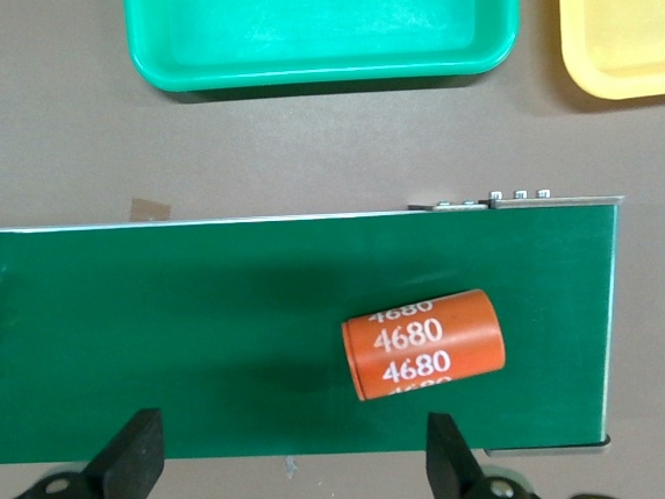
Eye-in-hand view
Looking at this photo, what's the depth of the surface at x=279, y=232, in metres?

0.261

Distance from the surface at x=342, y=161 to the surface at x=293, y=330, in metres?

0.129

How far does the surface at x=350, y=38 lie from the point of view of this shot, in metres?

0.314

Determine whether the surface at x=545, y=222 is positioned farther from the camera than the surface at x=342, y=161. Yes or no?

No

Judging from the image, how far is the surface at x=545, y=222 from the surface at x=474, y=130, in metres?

0.095

